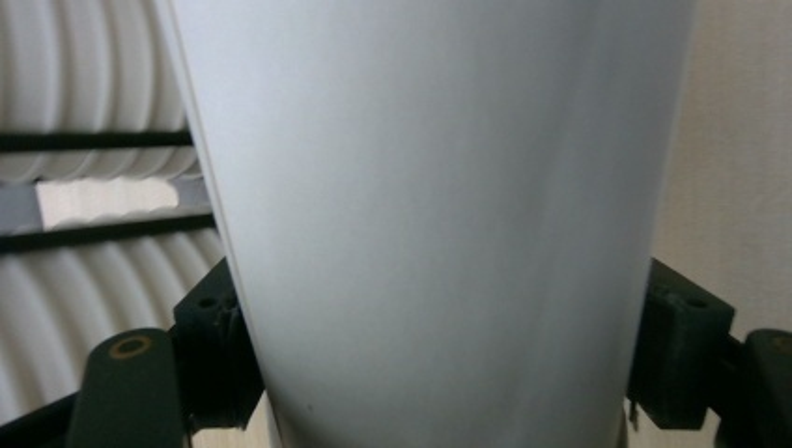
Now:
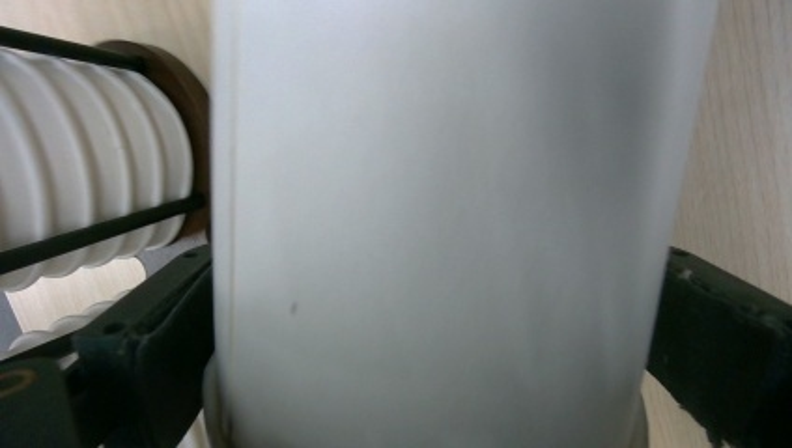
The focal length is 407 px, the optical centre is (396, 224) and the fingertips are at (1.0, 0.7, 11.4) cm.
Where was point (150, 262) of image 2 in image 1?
[184, 192]
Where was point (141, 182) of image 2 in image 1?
[163, 102]
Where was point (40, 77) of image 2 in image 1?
out of view
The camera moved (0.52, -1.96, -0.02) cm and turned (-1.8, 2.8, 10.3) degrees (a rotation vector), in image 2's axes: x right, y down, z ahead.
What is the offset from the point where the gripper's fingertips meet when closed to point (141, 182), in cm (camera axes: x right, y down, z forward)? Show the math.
Match in image 1: (163, 102)
Lens distortion: small
Without the rotation = (163, 102) rotated by (1.8, -2.8, -10.3) degrees = (114, 131)
Parallax in y = 131 - 182 = -51 px
Pixels from centre = 131 - 224 = -93 px
Depth = (focal length * move down - pixels from centre * move ahead) / parallax = (407 * (-1.96) - (-93) * (-0.02)) / (-51) = (-797.72 - 1.86) / (-51) = -799.58 / (-51) = 15.7 cm
Right of the camera = (x - centre x) * depth / focal length = (141 - 396) * 15.7 / 407 = -9.8 cm
Down from the camera = (y - centre y) * depth / focal length = (182 - 224) * 15.7 / 407 = -1.6 cm
Offset = (right, down, depth) - fingertips = (-9.8, -1.6, 15.7) - (1.0, 0.7, 11.4) = (-10.8, -2.3, 4.3) cm
Would the fingertips close on that exact spot? no
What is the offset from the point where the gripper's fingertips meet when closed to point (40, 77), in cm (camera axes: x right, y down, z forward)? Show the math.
Match in image 1: out of view, so can't triangulate
Depth by eye ≈ 13.5 cm
Right of the camera = (x - centre x) * depth / focal length = (40 - 396) * 13.5 / 407 = -11.8 cm
Down from the camera = (y - centre y) * depth / focal length = (77 - 224) * 13.5 / 407 = -4.9 cm
Offset = (right, down, depth) - fingertips = (-11.8, -4.9, 13.5) - (1.0, 0.7, 11.4) = (-12.8, -5.6, 2.1) cm
Would the fingertips close on that exact spot? no
